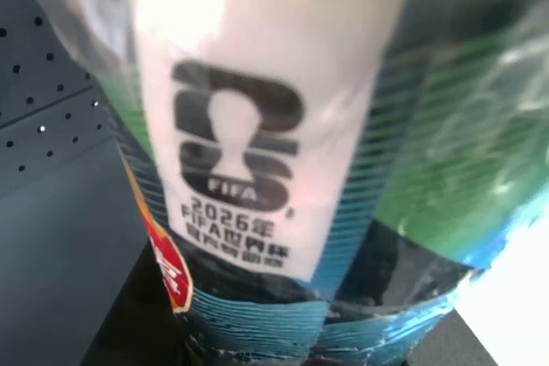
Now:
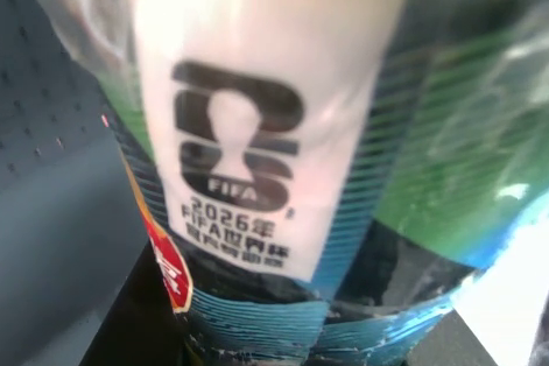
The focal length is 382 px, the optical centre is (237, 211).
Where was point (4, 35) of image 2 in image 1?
[17, 25]
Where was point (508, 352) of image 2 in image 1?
out of view
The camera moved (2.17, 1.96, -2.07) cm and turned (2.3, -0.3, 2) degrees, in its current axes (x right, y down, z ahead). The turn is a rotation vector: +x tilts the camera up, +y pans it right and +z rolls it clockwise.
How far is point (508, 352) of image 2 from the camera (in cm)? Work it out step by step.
In image 1: out of view, so can't triangulate
Depth by eye ~ 39.0 cm
